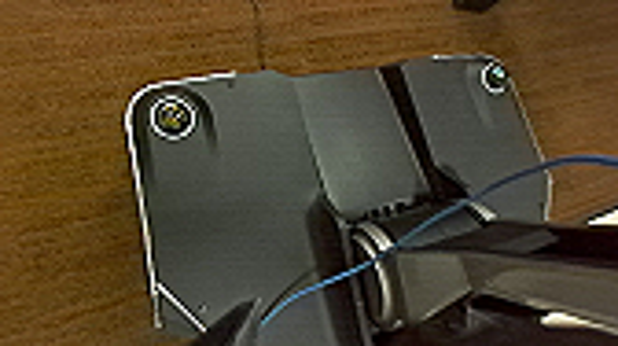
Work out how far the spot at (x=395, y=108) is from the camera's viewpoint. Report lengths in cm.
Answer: 57
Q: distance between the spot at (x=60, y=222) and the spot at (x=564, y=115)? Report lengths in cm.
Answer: 125
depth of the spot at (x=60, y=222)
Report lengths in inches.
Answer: 19
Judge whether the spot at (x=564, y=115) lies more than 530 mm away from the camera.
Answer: Yes.
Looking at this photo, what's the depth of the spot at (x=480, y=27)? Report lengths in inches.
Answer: 36
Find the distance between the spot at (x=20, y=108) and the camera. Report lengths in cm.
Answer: 55
